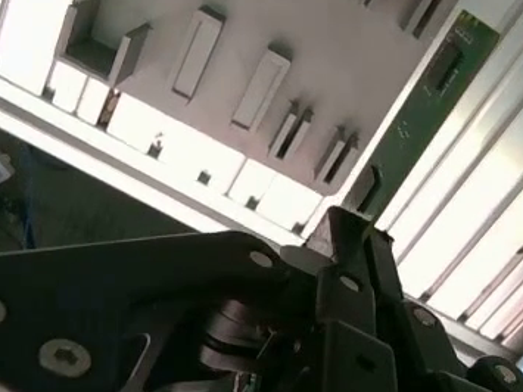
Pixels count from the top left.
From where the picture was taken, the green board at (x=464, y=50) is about 15 cm away.
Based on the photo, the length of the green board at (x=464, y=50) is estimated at 6 cm.
